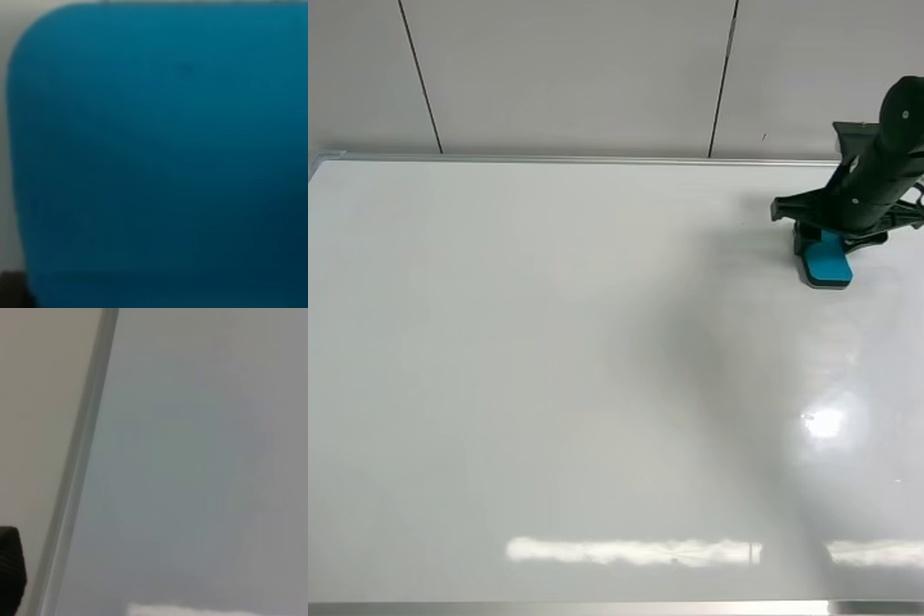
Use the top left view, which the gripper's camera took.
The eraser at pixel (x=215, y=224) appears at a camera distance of 5 inches.
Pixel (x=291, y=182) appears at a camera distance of 5 inches.
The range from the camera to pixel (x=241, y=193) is 5 inches.
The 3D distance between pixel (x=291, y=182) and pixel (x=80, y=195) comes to 1 inch.
